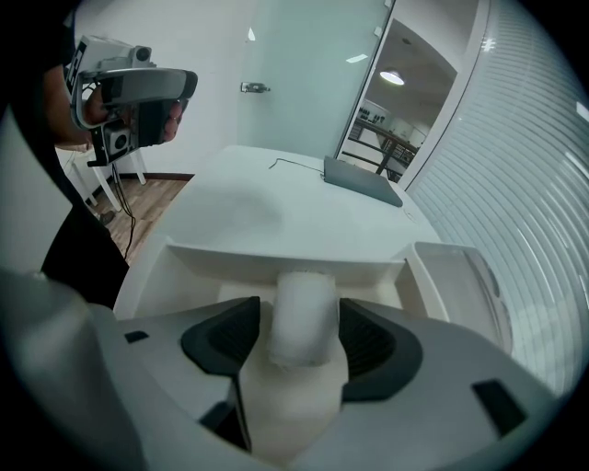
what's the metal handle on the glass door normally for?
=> It's used to open and close the door.
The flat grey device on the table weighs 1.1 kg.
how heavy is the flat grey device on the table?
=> It weighs 1.1 kg.
how much further back is pixel column 209, row 118 compared to pixel column 229, row 235
=> about 69.8cm
Please estimate how far the spot seen at column 276, row 262 lies from pixel column 255, row 211.
=> about 12.4cm
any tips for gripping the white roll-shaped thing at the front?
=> Grip gently, avoid squashing it.
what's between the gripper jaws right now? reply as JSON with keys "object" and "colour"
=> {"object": "soft-looking cylinder", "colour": "white"}
what is distance of the spot seen at column 276, row 262 to the camera
=> about 10.1cm
